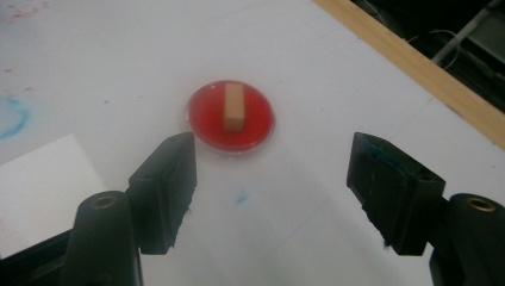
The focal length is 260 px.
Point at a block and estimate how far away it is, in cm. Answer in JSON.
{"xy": [235, 106], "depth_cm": 20.6}
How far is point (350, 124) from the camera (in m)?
0.27
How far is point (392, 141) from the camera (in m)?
0.27
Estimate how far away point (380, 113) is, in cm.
28.4
